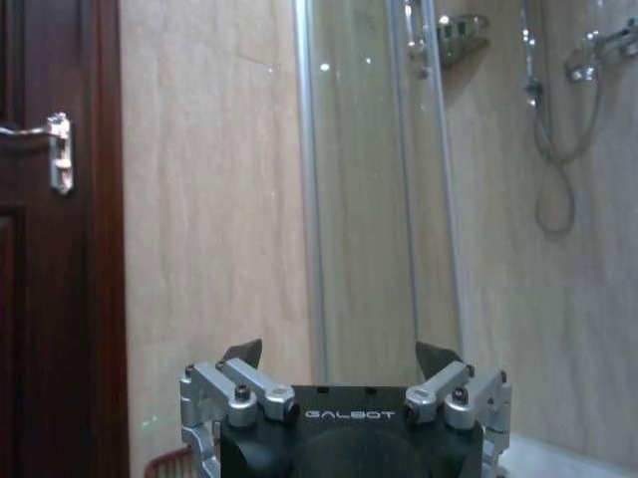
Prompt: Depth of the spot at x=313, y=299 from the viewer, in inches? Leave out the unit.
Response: 40.2

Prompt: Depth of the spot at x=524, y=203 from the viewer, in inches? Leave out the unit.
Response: 51.8

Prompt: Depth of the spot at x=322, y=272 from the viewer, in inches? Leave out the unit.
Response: 40.3

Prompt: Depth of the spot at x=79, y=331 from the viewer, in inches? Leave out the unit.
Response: 30.7

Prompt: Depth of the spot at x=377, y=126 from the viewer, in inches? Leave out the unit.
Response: 33.0

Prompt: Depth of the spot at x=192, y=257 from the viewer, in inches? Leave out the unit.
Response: 33.5

